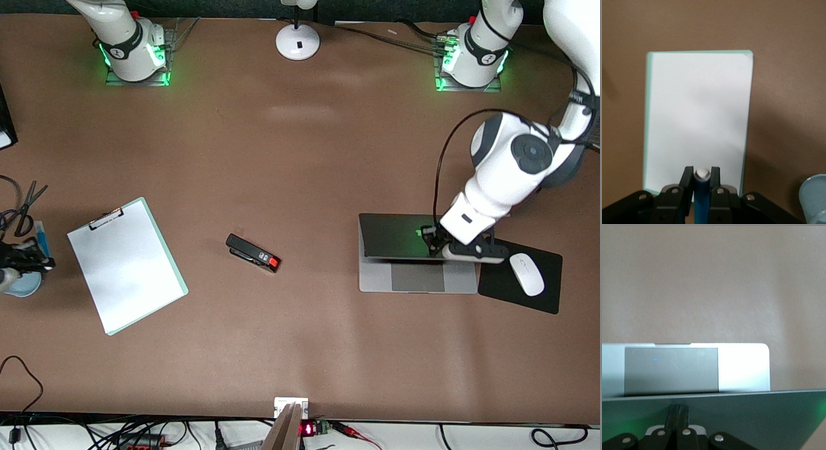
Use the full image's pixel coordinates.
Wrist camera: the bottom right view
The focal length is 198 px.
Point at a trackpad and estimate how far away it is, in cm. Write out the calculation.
Location: (672, 370)
Edges: (625, 371), (717, 370)
Size in the image = sqrt((717 - 625)**2 + (371 - 370)**2) = 92 px
Physical size ~ 13.5 cm
Depth = focal length * physical size / size in the image = 198 * 13.5 / 92 = 29.1 cm
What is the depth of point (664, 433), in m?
0.116
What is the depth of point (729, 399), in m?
0.171
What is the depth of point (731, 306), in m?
0.318
